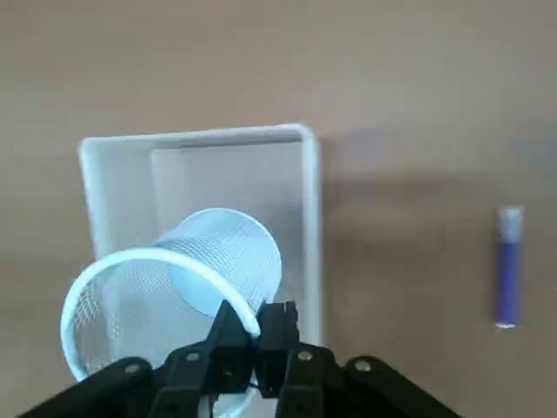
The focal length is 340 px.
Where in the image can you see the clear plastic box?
(196,139)

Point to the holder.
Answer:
(175, 286)

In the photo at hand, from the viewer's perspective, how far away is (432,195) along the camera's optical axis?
1.190 feet

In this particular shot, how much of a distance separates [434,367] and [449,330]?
0.051 metres

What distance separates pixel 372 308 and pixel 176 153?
31.0cm

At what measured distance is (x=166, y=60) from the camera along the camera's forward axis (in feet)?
1.339

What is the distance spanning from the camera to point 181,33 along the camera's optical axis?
397mm

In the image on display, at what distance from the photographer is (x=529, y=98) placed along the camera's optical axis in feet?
1.064

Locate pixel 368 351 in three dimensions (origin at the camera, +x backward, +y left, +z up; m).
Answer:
(-0.415, -0.108, -0.172)

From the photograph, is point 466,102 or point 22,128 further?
point 22,128

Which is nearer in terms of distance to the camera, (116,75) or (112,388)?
(112,388)

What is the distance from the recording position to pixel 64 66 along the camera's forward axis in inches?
17.52

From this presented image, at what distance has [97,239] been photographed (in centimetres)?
37.1

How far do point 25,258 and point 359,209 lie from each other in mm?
520

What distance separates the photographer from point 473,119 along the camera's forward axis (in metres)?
0.339

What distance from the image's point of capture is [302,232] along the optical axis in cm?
40.6

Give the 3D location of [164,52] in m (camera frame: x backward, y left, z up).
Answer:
(-0.407, 0.141, 0.195)

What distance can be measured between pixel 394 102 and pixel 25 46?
48.9 centimetres

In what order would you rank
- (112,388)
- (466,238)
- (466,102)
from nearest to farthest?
(112,388) < (466,102) < (466,238)
